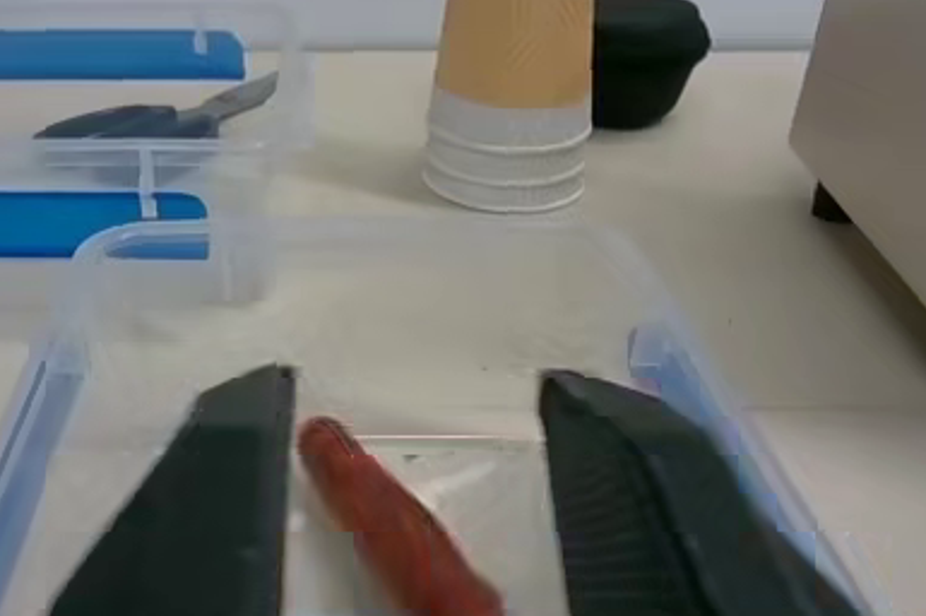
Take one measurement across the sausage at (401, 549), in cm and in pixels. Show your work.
Physical span: about 1.8 cm
Endpoints: (375, 572), (436, 521)
Apparent span = sqrt((436 - 375)^2 + (572 - 521)^2) = 80 px
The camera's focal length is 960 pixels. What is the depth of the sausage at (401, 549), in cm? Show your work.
Depth = focal length * physical span / apparent span = 960 * 1.8 / 80 = 21.6 cm
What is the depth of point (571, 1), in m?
0.373
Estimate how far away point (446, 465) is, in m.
0.268
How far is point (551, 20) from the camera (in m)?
0.372
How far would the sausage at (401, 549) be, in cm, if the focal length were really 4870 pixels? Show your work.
Depth = focal length * physical span / apparent span = 4870 * 1.8 / 80 = 109.6 cm
